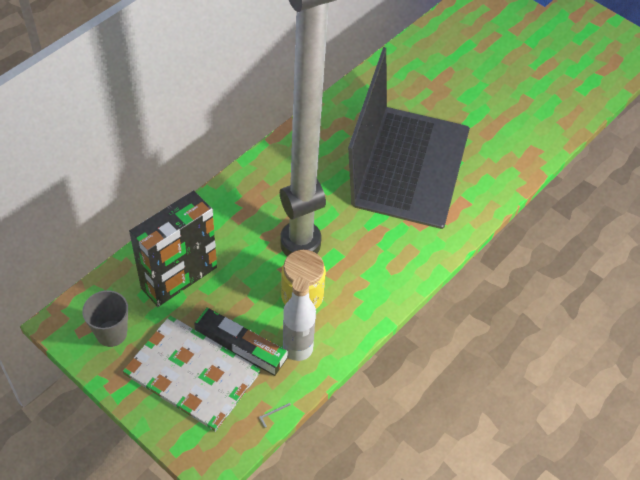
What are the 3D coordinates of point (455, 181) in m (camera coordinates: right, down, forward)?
(0.300, -0.130, 2.181)

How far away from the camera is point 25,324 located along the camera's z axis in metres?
1.94

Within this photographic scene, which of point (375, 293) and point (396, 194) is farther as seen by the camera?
point (396, 194)

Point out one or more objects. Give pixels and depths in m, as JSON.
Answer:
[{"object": "box", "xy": [174, 248], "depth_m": 1.872}]

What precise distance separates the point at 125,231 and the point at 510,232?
3.759 ft

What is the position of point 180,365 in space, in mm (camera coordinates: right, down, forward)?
(-268, 241, 1892)

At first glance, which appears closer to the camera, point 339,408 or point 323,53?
point 323,53

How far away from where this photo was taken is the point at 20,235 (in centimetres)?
207.0

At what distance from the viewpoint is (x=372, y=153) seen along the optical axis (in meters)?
2.22

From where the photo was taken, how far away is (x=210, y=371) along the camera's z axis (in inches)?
74.30

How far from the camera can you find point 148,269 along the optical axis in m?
1.88

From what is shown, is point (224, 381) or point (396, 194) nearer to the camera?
point (224, 381)

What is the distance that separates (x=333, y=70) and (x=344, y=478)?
109.0cm

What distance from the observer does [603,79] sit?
2398 mm

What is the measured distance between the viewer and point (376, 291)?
2021mm

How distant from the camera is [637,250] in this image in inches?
112.78

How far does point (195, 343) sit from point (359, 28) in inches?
44.78

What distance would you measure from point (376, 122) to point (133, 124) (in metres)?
0.54
